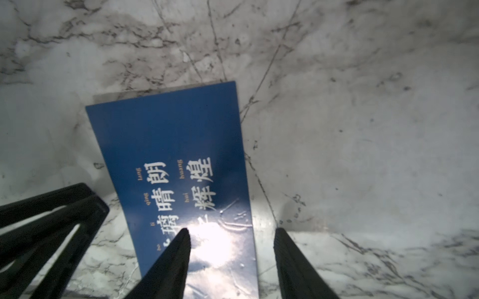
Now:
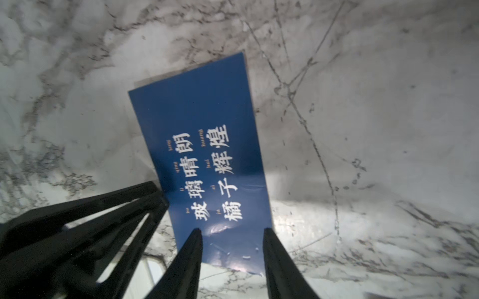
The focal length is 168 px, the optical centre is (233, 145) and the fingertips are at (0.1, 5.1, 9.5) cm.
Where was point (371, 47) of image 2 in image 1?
[305, 91]
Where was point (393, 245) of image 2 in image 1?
[330, 271]
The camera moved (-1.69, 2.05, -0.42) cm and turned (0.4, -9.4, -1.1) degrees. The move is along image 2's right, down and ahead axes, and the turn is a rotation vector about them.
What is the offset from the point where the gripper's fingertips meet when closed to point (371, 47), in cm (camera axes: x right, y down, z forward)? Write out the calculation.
Match in image 1: (305, 91)
Lens distortion: small
With the camera's turn undone = (305, 91) rotated by (-0.4, 9.4, 1.1) degrees = (341, 89)
Disparity in y = 89 - 47 = 42 px
Pixels from centre = 89 - 145 = -56 px
Depth = (focal length * move down - pixels from centre * move ahead) / disparity = (168 * 2.05 - (-56) * (-0.42)) / 42 = (344.4 - 23.52) / 42 = 320.88 / 42 = 7.6 cm
Right of the camera ~ 6.3 cm
Down from the camera ~ -4.2 cm
Offset = (right, down, depth) - fingertips = (6.3, -4.2, 7.6) - (0.1, 5.1, 9.5) = (6.2, -9.3, -1.9) cm
If I closed now, would that point be between the fingertips? no
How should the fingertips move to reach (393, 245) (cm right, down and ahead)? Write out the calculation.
Match in image 1: (330, 271)
Lens distortion: small
With the camera's turn undone = (330, 271) rotated by (-0.4, 9.4, 1.1) degrees = (369, 290)
Disparity in y = 290 - 245 = 45 px
Pixels from centre = 290 - 145 = 145 px
Depth = (focal length * move down - pixels from centre * move ahead) / disparity = (168 * 2.05 - 145 * (-0.42)) / 45 = (344.4 - (-60.9)) / 45 = 405.3 / 45 = 9.0 cm
Right of the camera ~ 8.7 cm
Down from the camera ~ 5.0 cm
Offset = (right, down, depth) - fingertips = (8.7, 5.0, 9.0) - (0.1, 5.1, 9.5) = (8.6, -0.1, -0.5) cm
If I closed now, would that point be between the fingertips? no
